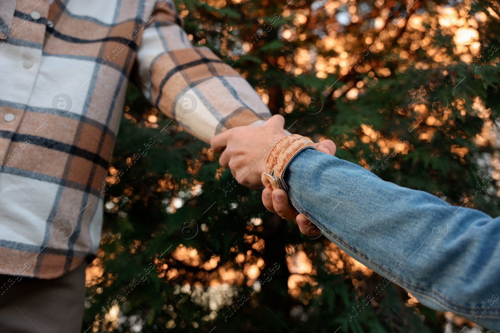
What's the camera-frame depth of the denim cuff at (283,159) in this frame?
56.3 centimeters

